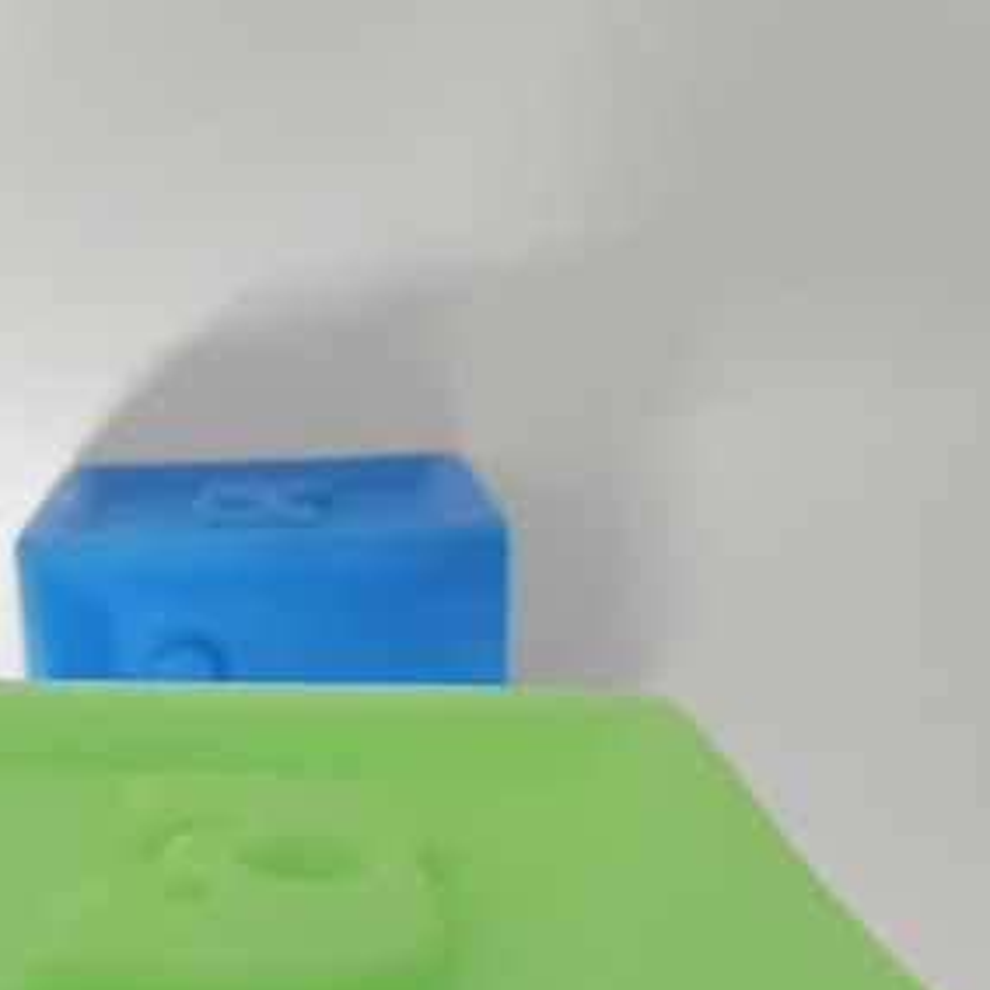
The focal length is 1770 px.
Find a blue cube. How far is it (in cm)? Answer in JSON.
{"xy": [355, 568], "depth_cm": 19.3}
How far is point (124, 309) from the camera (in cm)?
23.4
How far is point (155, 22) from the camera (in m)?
0.223
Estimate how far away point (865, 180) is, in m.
0.229
